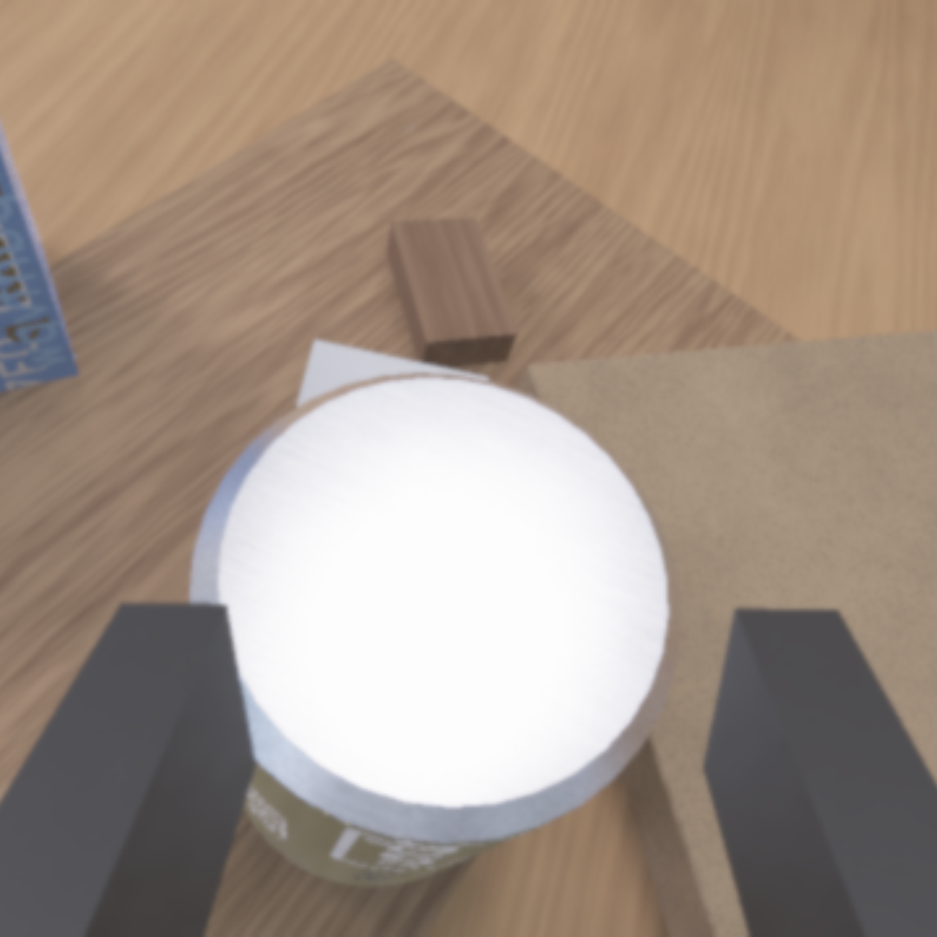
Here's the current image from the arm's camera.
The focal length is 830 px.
How far off is the can located at (435, 620) from the hand's fingertips in inches? Number only.

1.4

Estimate the straight-line distance from the gripper tips to the box located at (935, 607). Measure in inches. Number only.

8.0

Estimate the distance from the fingertips to the block located at (448, 292). Measure in inches. Number only.

8.0

In the direction the fingers point, how far is point (753, 568) ahead of the jaws in inches? Number only.

5.0

